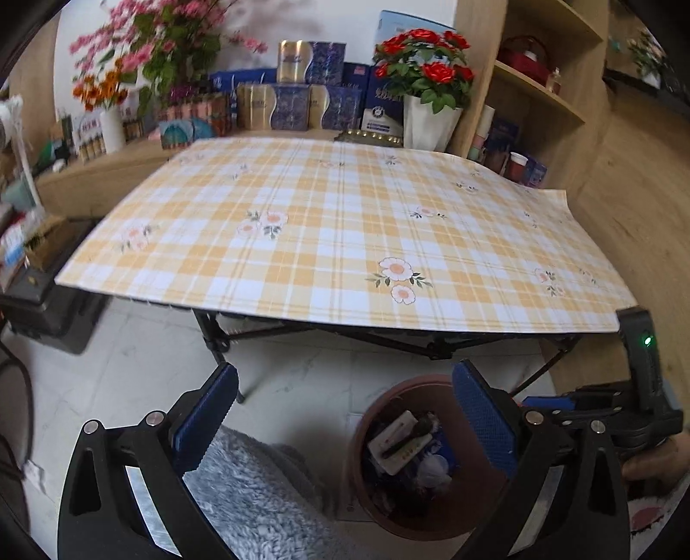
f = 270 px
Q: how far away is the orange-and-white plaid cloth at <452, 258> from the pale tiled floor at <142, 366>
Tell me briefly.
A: I get 84.9 centimetres.
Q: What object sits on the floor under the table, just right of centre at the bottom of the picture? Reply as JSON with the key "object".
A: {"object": "round brown bin"}
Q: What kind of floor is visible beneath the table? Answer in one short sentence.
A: The floor is made of pale, shiny tiles.
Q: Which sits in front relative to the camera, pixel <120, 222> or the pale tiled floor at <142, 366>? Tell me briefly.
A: Pixel <120, 222> is closer.
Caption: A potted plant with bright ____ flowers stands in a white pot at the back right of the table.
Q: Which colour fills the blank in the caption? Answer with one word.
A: Red
